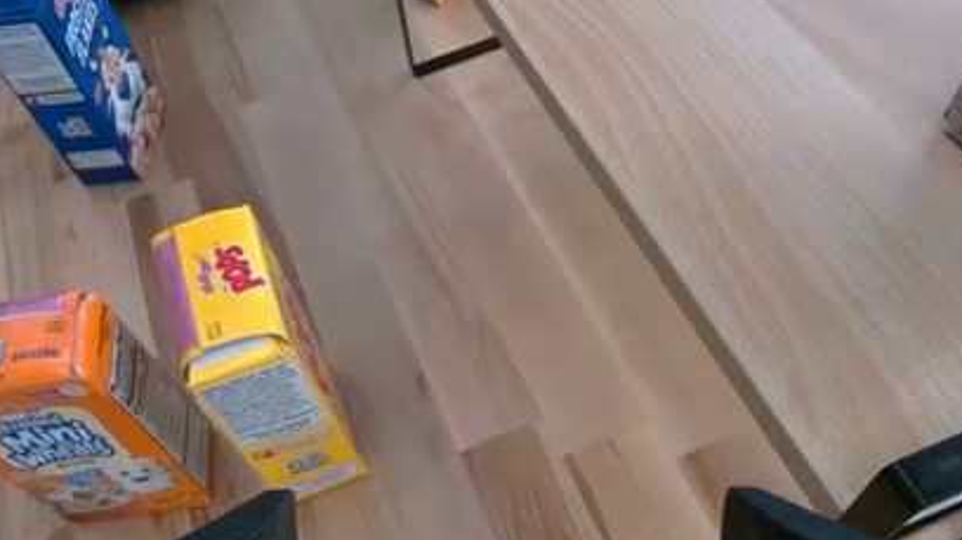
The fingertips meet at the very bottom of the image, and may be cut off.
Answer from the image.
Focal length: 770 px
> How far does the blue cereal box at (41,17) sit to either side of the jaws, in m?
left: 0.22 m
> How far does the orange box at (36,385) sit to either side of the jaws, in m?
left: 0.16 m
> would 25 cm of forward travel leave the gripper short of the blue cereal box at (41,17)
yep
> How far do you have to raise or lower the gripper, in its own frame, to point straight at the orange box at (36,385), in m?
down: 0.04 m
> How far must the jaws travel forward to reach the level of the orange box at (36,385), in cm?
16 cm
